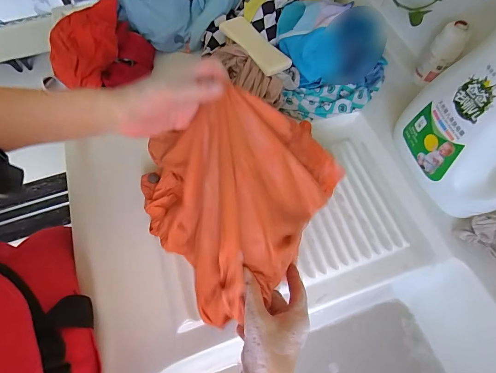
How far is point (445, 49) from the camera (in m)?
0.46
